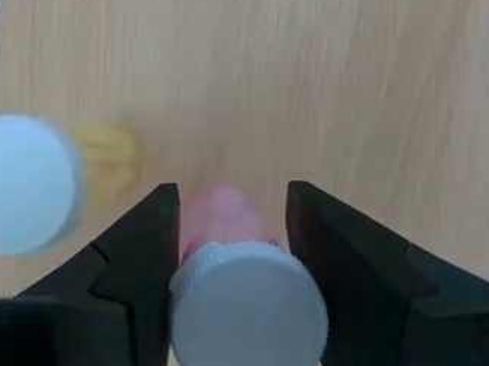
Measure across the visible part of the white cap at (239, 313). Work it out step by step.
Real size ~ 2.5 cm
Edges: (171, 313), (326, 313)
Size in pixels = 326 - 171 = 155 px
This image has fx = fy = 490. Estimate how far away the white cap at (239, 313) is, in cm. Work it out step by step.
Depth = focal length * real size / size in pixels = 490 * 2.5 / 155 = 7.9 cm
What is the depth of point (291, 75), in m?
0.145
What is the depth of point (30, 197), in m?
0.089
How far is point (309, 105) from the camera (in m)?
0.144
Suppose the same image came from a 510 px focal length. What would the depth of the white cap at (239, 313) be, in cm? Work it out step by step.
Depth = focal length * real size / size in pixels = 510 * 2.5 / 155 = 8.2 cm
